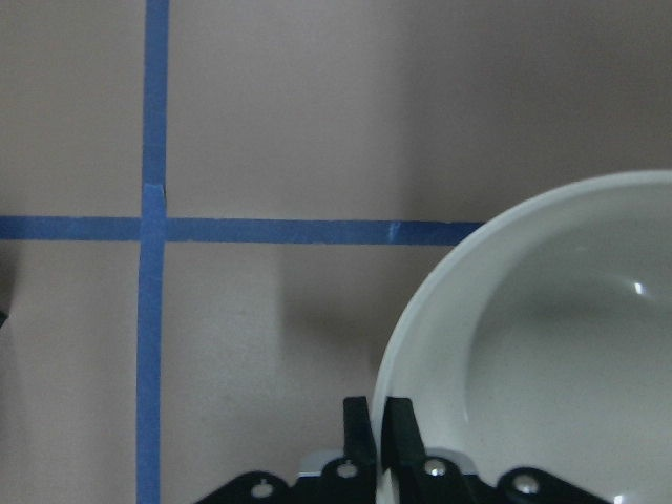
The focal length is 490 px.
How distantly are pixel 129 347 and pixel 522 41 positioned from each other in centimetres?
20.5

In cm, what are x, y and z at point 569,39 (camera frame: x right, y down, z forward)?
(9.4, -8.8, 19.9)

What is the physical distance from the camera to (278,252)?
0.20m

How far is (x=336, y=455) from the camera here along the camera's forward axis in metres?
0.12

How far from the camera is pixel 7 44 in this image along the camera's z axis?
0.20m

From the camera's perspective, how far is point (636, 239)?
0.18 meters

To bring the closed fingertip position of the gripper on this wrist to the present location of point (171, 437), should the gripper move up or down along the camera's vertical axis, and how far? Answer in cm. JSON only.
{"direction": "down", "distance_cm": 1.9}

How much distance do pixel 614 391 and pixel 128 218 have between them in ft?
0.69

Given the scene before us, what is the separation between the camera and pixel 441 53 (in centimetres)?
19.9

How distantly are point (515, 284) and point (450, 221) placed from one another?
36mm

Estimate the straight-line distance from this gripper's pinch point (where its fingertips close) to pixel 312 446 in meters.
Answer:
0.06

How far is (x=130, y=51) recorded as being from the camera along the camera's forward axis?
199 mm

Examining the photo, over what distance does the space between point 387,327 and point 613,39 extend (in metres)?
0.15

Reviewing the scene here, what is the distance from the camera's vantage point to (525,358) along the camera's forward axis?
19.6 centimetres

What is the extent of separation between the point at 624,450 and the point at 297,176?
16.9cm

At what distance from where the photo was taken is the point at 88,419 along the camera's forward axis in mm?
204

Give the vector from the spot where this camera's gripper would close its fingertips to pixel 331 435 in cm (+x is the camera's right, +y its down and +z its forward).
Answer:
(-1.6, 1.8, 4.3)

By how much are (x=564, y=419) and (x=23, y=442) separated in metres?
0.22

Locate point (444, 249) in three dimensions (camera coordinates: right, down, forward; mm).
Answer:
(44, -2, 201)

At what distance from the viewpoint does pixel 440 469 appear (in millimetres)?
112

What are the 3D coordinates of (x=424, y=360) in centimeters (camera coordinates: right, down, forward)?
(3.2, 3.9, 17.9)

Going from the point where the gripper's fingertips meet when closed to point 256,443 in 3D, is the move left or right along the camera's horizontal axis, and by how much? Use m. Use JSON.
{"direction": "left", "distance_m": 0.047}
